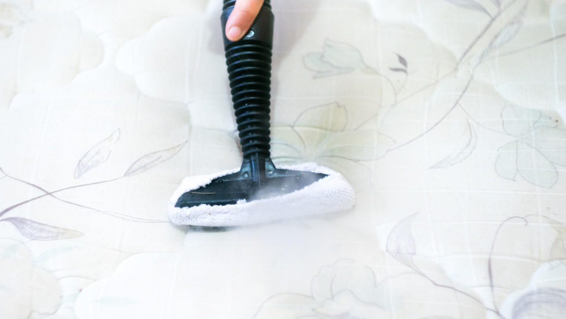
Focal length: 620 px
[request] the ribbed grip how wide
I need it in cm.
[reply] 2.9
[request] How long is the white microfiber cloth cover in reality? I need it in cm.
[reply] 14.2
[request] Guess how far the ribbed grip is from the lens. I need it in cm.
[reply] 49.0
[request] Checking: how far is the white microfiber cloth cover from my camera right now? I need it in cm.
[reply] 46.7
